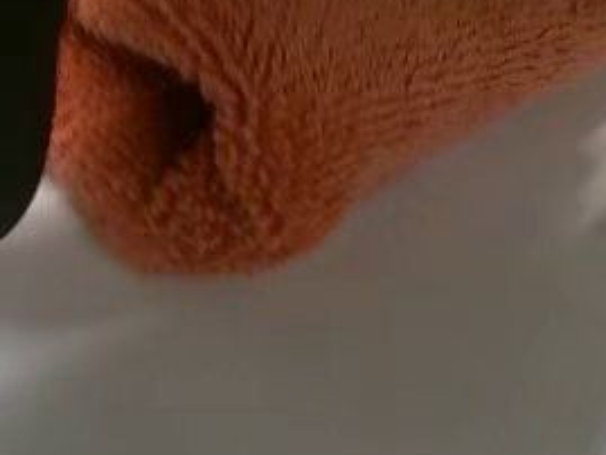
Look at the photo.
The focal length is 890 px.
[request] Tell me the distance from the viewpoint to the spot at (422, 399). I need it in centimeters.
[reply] 13.3 centimeters, roughly.
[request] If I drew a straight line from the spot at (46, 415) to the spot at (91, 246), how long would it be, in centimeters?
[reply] roughly 3.0 centimeters
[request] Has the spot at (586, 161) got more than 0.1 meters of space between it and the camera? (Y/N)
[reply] Y.
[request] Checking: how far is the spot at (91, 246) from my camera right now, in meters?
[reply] 0.140 meters, roughly.
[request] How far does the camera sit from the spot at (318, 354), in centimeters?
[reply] 13.5 centimeters.
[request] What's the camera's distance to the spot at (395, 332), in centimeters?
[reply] The depth is 14.2 centimeters.
